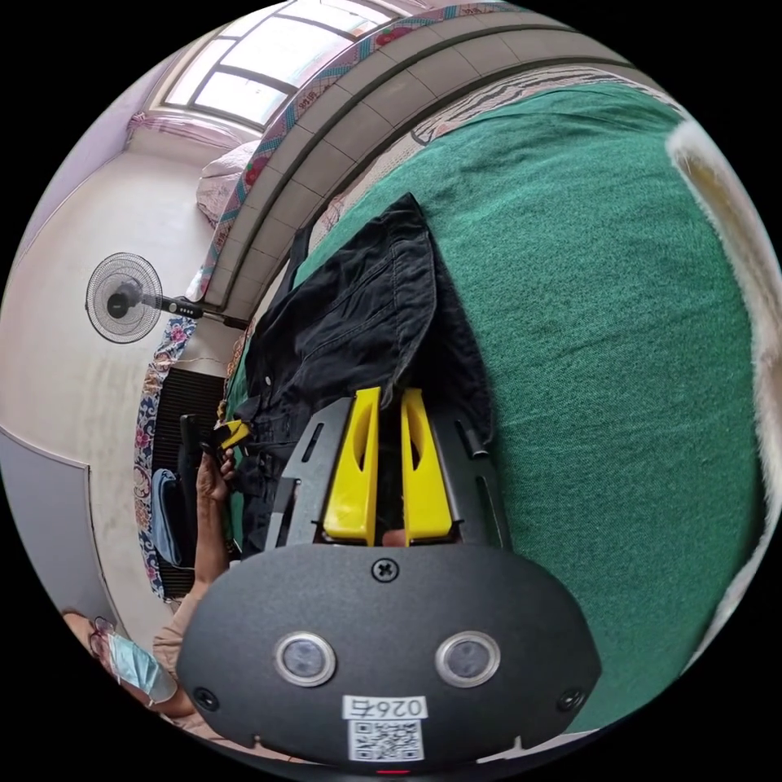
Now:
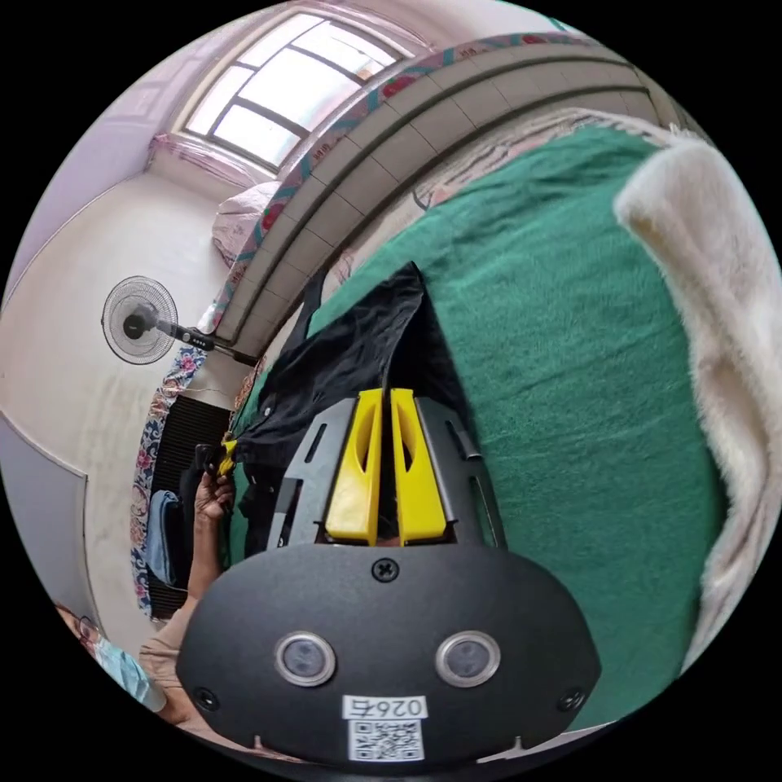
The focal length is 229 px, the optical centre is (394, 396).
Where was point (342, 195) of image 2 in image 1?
[331, 142]
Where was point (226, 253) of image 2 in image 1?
[211, 217]
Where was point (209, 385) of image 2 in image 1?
[202, 354]
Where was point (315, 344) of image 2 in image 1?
[297, 297]
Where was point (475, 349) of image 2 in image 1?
[494, 295]
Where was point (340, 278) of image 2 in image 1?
[328, 225]
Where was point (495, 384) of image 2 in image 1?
[524, 344]
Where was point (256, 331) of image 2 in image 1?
[245, 294]
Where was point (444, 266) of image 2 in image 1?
[450, 198]
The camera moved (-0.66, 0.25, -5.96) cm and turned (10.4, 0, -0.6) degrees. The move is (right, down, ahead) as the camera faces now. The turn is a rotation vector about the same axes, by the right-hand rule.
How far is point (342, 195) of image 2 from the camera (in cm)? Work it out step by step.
Same point in image 1: (331, 142)
Lens distortion: too large to triangulate
Depth ~ 81.5 cm
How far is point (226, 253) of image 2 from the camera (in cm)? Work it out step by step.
Same point in image 1: (211, 217)
Lens distortion: too large to triangulate
Depth ~ 170.9 cm
